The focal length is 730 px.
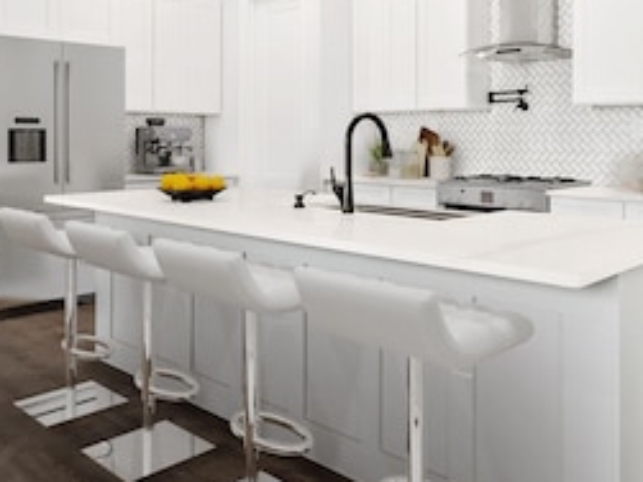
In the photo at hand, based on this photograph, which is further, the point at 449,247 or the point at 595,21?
the point at 595,21

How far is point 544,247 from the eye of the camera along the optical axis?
189cm

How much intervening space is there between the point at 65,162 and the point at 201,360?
2454mm

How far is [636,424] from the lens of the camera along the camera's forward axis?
6.10 feet

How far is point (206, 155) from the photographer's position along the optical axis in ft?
21.5

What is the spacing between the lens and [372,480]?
247 cm

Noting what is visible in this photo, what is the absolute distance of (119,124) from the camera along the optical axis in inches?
210

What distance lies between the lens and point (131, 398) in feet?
11.1

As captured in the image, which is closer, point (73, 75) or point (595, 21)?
point (595, 21)

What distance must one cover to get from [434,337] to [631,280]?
0.61 metres

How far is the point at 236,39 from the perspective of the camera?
612 centimetres

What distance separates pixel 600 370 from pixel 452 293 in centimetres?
46

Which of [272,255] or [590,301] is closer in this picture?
[590,301]

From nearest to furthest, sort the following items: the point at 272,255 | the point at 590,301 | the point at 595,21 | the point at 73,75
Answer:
the point at 590,301, the point at 272,255, the point at 595,21, the point at 73,75

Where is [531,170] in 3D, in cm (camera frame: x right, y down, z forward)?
(143, -49, 478)

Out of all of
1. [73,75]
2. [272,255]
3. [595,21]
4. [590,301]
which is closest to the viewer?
[590,301]

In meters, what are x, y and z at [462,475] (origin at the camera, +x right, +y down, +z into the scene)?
(0.42, 0.66, 2.16)

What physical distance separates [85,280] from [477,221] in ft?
11.7

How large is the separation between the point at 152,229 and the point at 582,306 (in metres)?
2.07

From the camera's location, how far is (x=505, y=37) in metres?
4.42

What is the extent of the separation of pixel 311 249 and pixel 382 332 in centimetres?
94

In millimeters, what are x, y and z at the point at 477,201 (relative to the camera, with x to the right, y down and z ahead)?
(965, -257, 4370)

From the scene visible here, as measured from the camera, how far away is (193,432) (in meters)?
2.99
